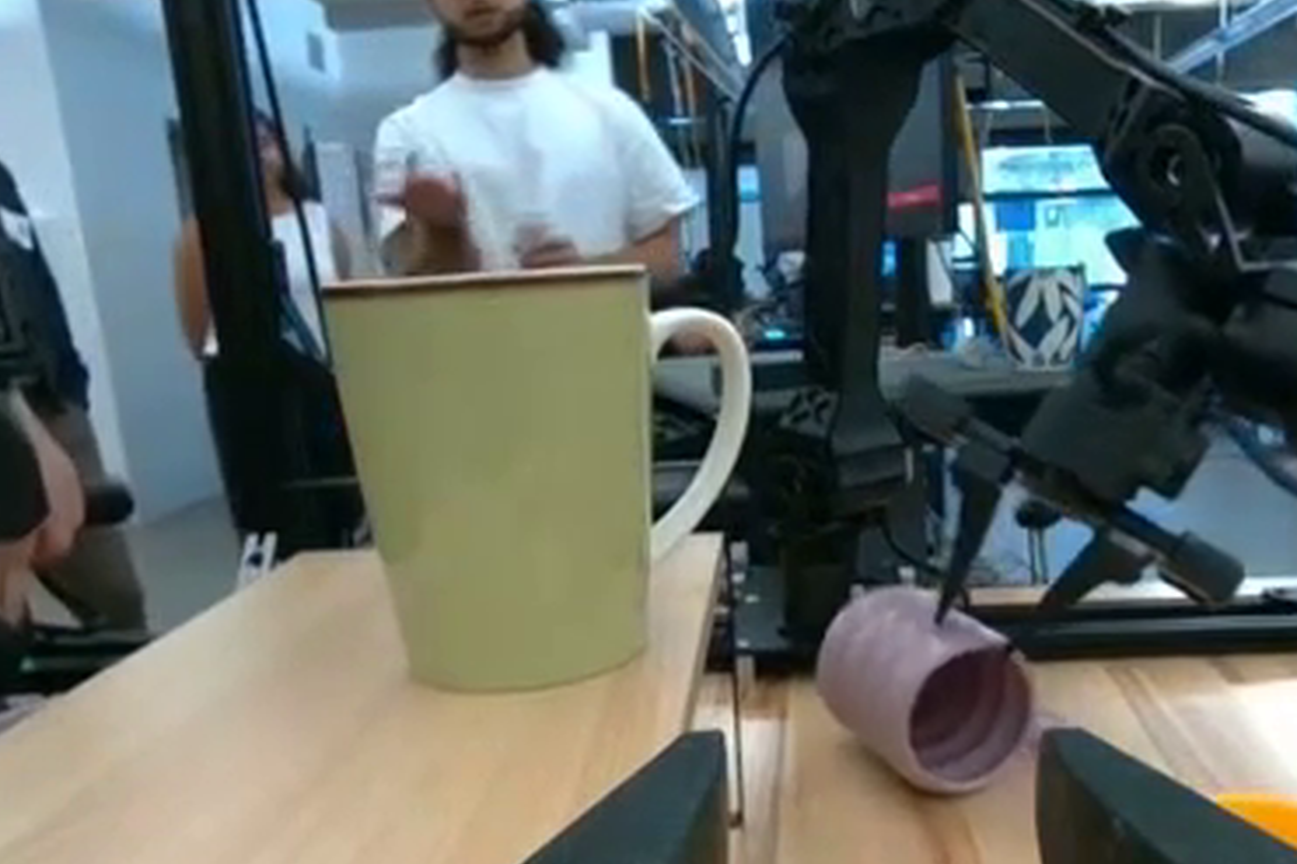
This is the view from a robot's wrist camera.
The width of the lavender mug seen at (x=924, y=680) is 11.4 cm.
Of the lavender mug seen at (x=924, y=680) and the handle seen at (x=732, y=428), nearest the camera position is the handle.
